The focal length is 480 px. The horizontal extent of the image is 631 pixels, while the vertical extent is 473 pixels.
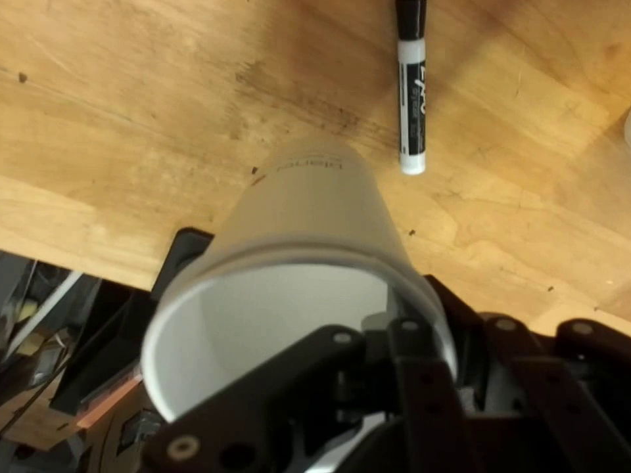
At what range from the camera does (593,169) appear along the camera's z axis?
37.0cm

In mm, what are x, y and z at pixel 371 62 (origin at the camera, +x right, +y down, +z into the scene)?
(36, -113, 310)

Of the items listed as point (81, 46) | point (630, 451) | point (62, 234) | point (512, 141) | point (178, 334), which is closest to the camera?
point (630, 451)

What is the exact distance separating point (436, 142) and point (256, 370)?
27.9 centimetres

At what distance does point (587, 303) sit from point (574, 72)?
24.5cm

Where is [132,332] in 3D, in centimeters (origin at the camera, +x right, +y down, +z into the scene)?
(-39.7, 20.8, 106.0)

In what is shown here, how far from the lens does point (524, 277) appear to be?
438mm

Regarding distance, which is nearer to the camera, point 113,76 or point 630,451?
point 630,451

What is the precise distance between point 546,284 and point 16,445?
2.273 m

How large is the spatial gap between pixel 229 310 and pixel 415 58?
7.58 inches

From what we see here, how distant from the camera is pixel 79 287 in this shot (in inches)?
61.32

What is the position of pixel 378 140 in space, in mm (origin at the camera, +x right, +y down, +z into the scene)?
(46, -69, 345)

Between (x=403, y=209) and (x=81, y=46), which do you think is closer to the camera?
(x=81, y=46)

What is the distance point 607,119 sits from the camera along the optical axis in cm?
34.4

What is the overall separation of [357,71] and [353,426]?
0.248 m

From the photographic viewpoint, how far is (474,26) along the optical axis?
300 mm

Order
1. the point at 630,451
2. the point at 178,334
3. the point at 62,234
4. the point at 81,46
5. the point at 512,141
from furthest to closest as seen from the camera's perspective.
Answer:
the point at 62,234 → the point at 512,141 → the point at 81,46 → the point at 178,334 → the point at 630,451

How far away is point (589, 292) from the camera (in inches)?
17.88

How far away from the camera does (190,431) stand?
0.290 feet

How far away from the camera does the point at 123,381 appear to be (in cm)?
105.0

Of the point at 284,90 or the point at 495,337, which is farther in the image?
the point at 284,90

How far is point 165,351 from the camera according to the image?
0.153m
